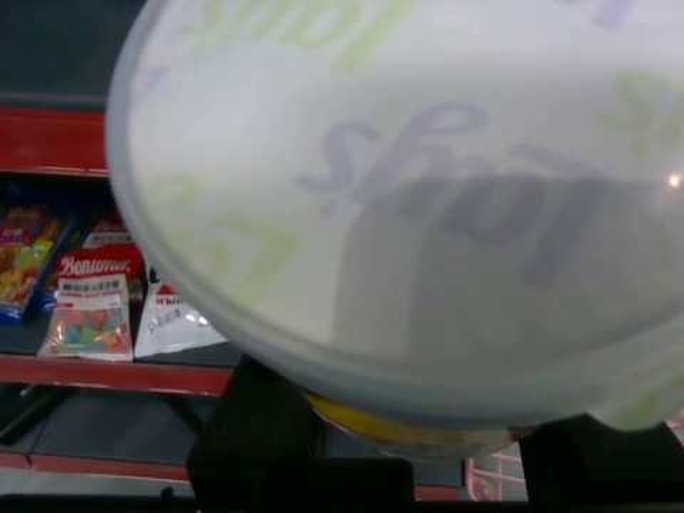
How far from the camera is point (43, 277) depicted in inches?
28.18

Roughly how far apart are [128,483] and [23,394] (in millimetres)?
289

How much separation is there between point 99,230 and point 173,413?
44.9 cm

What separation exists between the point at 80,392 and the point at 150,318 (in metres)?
0.525

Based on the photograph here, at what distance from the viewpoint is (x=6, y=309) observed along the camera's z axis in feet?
2.240

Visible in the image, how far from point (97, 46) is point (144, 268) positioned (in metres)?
0.410

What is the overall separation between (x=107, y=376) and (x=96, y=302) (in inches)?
4.12

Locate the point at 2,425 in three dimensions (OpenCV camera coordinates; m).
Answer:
(-0.685, 0.342, 0.990)

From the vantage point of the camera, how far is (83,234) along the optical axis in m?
0.763

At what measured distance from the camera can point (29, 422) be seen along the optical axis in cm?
100.8

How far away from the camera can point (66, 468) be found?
993 mm

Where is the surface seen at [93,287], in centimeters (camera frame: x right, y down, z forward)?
(-35.1, 4.4, 68.5)

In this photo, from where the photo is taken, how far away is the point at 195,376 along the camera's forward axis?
65.7 cm

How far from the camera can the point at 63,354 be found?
665 mm

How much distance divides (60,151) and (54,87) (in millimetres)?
43

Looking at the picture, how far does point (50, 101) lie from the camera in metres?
0.308

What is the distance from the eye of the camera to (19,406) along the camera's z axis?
1005mm

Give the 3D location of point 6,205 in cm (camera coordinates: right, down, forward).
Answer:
(-53.6, -8.1, 78.3)
